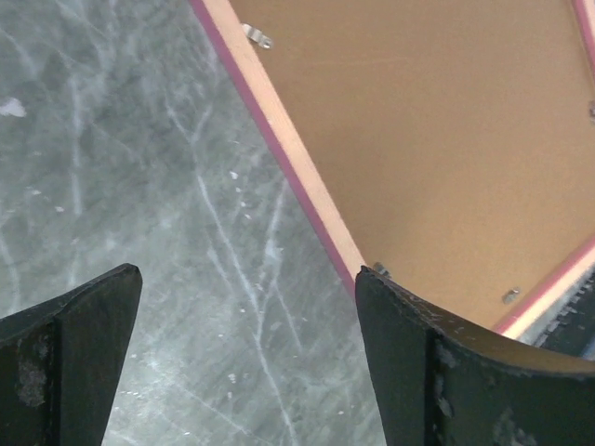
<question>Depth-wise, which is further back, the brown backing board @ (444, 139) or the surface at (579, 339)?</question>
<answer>surface at (579, 339)</answer>
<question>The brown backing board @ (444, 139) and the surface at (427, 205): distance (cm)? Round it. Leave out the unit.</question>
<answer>6</answer>
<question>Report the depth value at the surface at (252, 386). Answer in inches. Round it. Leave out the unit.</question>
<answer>11</answer>
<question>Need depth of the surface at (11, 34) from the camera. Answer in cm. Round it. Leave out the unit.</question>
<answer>21</answer>
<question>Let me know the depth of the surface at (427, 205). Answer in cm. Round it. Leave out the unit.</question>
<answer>34</answer>
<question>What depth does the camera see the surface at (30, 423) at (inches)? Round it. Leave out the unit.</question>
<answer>3</answer>
